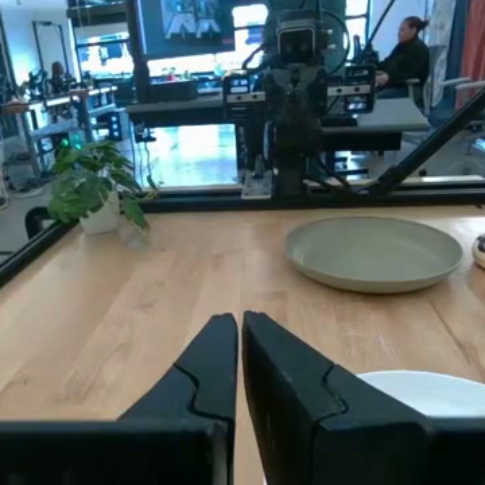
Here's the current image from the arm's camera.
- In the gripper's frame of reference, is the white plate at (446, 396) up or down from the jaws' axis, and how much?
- Just 14.5 cm down.
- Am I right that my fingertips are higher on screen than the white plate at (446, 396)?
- Yes.
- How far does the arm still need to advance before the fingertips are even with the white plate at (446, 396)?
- The white plate at (446, 396) is 15.2 cm ahead.
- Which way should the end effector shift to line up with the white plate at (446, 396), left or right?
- Right!
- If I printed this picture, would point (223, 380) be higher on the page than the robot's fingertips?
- No.
